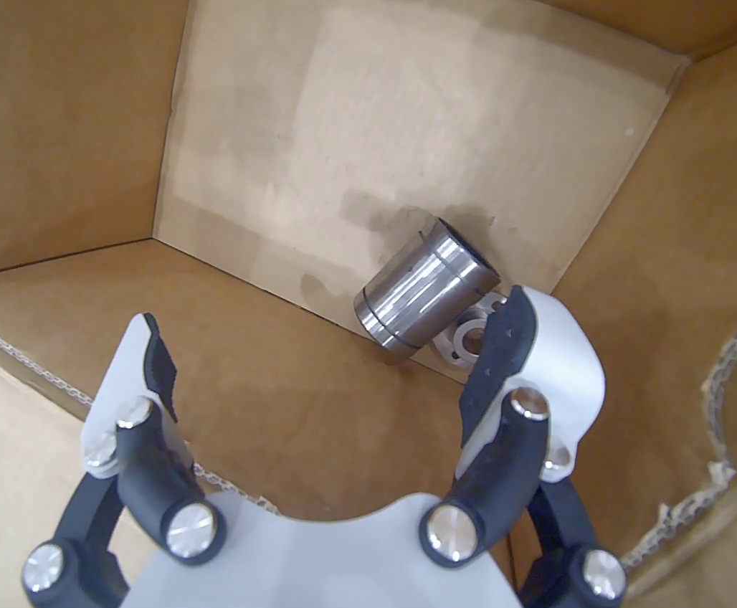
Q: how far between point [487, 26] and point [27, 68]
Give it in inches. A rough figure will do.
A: approx. 9 in
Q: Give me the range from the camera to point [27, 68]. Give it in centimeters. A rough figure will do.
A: approx. 13 cm
